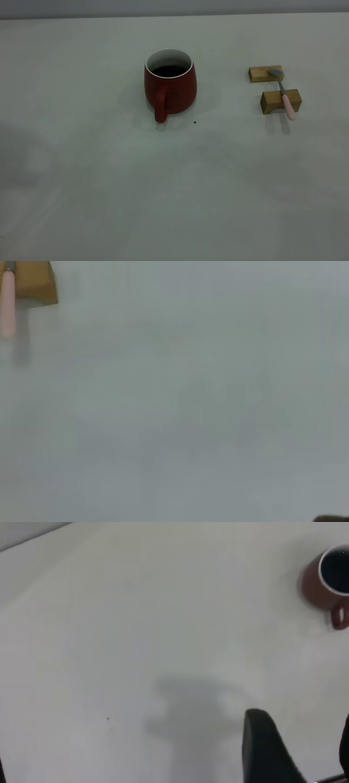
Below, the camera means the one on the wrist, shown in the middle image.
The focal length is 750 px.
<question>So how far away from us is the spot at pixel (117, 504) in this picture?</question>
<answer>50.1 cm.</answer>
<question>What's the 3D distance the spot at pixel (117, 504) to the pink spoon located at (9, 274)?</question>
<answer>18.0 cm.</answer>
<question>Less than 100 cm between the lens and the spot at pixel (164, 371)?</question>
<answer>Yes.</answer>
